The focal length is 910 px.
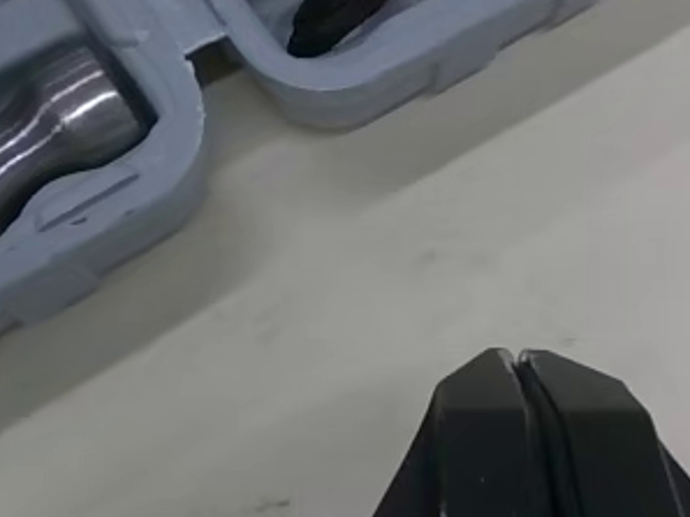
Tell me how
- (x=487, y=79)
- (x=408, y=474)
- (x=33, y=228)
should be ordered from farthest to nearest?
(x=487, y=79) > (x=33, y=228) > (x=408, y=474)

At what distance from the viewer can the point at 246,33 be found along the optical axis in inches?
5.67

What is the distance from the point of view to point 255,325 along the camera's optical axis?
144 mm

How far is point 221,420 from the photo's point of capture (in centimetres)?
14.0

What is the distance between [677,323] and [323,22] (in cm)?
7.5

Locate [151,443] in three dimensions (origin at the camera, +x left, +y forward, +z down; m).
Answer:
(0.029, 0.139, 0.028)

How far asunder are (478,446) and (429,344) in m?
0.07

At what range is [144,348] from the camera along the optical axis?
14.3cm

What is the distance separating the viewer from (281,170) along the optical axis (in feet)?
0.50

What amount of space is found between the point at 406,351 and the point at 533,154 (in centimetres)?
4.0

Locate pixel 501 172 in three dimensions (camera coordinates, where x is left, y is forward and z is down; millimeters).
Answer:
(-26, 150, -14)

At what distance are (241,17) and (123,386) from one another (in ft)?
0.20

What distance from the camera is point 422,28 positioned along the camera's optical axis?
14.3cm

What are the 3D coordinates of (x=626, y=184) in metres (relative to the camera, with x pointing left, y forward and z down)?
(-0.047, 0.149, -0.012)

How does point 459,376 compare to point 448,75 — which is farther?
point 448,75

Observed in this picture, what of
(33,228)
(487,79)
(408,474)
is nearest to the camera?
(408,474)

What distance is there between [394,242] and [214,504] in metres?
0.05

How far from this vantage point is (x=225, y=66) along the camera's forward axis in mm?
153

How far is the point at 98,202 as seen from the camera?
5.32 inches

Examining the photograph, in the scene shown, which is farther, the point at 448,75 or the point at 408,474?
the point at 448,75

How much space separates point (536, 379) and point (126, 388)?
0.08 metres

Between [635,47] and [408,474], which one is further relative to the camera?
[635,47]

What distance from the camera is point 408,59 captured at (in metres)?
0.14
